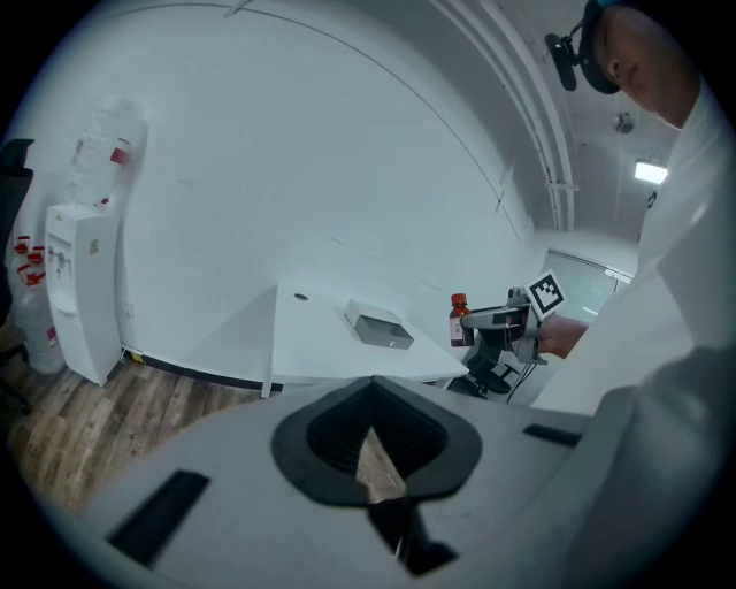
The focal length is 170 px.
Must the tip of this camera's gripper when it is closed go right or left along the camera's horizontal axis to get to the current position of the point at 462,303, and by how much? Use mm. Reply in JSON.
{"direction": "right", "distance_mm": 174}

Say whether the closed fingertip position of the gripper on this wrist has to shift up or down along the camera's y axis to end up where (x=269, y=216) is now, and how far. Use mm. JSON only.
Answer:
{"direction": "up", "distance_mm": 382}

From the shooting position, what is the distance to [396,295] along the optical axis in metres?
1.092

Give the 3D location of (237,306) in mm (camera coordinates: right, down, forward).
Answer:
(-617, 63, 701)

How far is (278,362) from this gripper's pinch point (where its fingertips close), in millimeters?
304

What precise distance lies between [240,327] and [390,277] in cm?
85.5

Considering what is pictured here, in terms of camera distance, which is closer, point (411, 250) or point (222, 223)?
point (222, 223)

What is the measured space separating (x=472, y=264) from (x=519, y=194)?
119.0 centimetres

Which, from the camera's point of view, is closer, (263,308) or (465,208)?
(263,308)

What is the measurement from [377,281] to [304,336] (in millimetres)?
613

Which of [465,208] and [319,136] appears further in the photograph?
[465,208]

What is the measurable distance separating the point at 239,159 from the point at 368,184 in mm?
597

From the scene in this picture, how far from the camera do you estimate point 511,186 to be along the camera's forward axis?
1317 millimetres

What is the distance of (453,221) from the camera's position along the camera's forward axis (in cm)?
110.2

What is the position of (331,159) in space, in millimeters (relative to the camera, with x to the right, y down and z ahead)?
(-170, -616, 672)

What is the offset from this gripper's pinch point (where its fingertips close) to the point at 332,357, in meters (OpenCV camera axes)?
(-0.102, 0.115, 0.327)

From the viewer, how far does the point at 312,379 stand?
1.096 feet

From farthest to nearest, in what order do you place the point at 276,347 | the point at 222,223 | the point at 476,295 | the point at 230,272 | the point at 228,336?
the point at 476,295
the point at 228,336
the point at 230,272
the point at 222,223
the point at 276,347

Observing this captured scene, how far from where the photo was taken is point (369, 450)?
841mm

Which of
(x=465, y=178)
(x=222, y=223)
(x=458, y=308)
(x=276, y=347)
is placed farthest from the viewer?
(x=465, y=178)

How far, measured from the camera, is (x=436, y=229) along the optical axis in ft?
3.478

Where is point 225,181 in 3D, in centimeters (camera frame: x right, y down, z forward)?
(-57.8, -45.5, 51.0)

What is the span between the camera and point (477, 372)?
67.34 inches

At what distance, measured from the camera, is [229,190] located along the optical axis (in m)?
0.532

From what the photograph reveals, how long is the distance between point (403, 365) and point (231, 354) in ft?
2.818

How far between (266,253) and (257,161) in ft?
1.314

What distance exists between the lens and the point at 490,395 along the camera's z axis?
170.9cm
